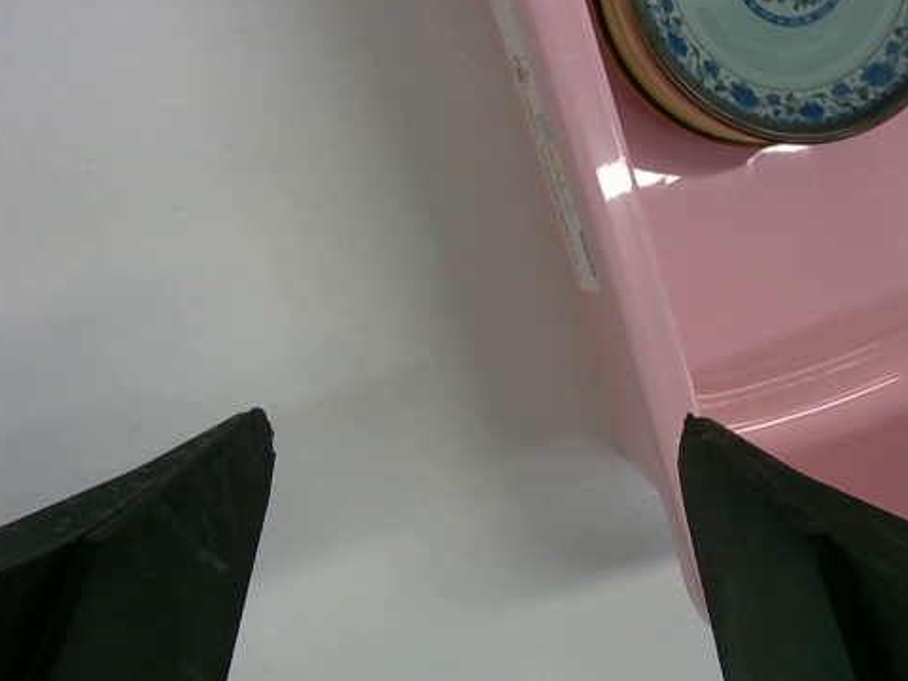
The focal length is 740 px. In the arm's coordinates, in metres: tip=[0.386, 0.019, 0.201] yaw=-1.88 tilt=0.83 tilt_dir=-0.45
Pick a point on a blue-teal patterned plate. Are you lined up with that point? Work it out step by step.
Blue-teal patterned plate: pixel (801, 8)
Where the gripper would land if it went straight down: (431, 362)
Gap right in the image ≈ 0.144 m
Gap up in the image ≈ 0.143 m
Image right, in the arm's axes = (cos(yaw), sin(yaw)) = (cos(-1.88), sin(-1.88)) = (-0.304, -0.953)
Image up, in the arm's axes = (-sin(yaw), cos(yaw)) = (0.953, -0.304)
Move = gap right * image right + gap up * image up = 0.144 * (-0.304, -0.953) + 0.143 * (0.953, -0.304) = (0.093, -0.181) m
Target = tip + move = (0.386, 0.019) + (0.093, -0.181) = (0.479, -0.162) m
Distance to move = sqrt(0.093^2 + (-0.181)^2) = 0.203 m
Lined up (within 0.02 m)? 0.203 >= 0.02, so no
